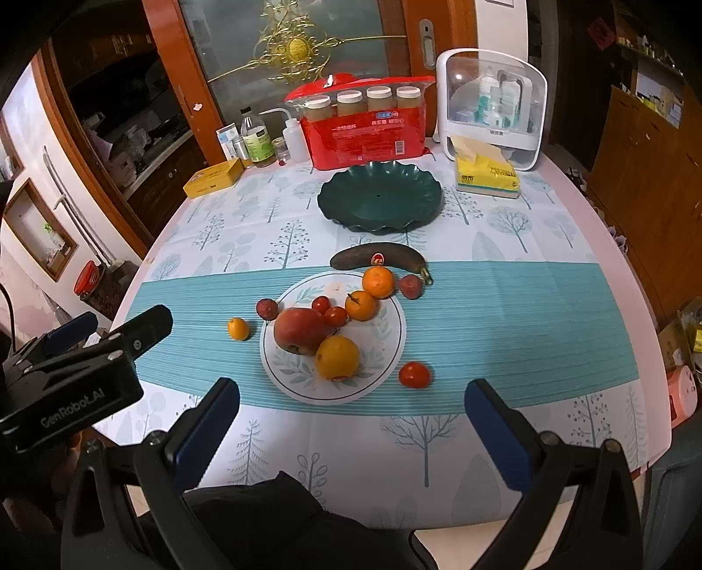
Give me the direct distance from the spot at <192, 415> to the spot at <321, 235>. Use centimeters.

42.7 cm.

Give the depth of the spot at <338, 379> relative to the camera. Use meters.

0.303 m.

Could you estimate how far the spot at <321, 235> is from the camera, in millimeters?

474 mm.

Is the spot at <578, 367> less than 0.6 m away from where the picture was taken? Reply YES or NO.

YES.

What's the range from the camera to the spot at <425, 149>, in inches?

23.8 in.

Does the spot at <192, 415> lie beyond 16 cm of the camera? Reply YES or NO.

NO.

